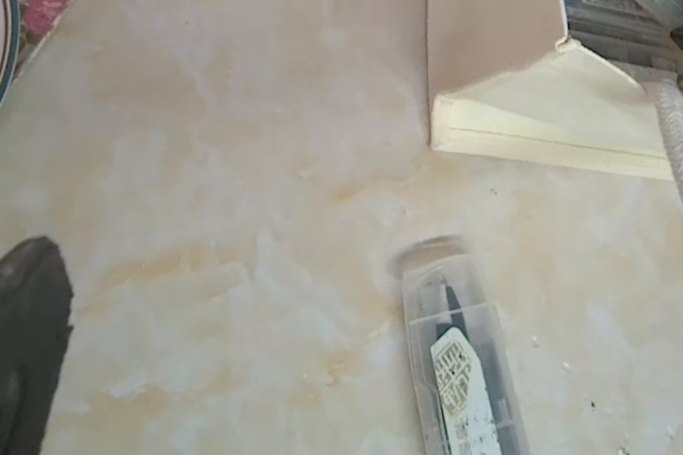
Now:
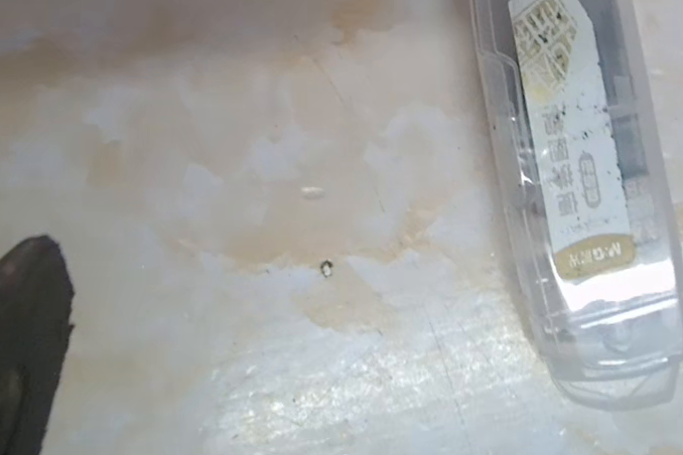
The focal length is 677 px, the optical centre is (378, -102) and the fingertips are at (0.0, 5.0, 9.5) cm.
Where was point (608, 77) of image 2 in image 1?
[493, 399]
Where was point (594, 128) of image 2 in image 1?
[486, 434]
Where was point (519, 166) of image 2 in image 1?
out of view
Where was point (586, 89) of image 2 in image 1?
[479, 406]
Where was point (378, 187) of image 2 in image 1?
out of view
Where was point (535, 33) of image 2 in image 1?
[446, 368]
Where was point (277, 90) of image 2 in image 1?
[291, 420]
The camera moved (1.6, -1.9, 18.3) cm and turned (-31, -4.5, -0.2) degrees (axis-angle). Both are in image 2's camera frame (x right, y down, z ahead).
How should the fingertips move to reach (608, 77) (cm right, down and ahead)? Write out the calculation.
Same point in image 1: (493, 399)
Lens distortion: small, but non-square pixels can throw off triangulation
Estimated depth ≈ 18.0 cm
Right of the camera ≈ 6.1 cm
Down from the camera ≈ 4.4 cm
From the fingertips = (right, down, depth) - fingertips = (6.1, 4.4, 18.0) - (0.0, 5.0, 9.5) = (6.1, -0.6, 8.5) cm
Between the fingers? no
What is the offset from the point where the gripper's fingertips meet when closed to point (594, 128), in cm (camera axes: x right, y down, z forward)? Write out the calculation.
Same point in image 1: (486, 434)
Lens distortion: small, but non-square pixels can throw off triangulation
Estimated depth ≈ 17.7 cm
Right of the camera ≈ 5.7 cm
Down from the camera ≈ 5.6 cm
From the fingertips = (right, down, depth) - fingertips = (5.7, 5.6, 17.7) - (0.0, 5.0, 9.5) = (5.7, 0.6, 8.2) cm
Between the fingers? no
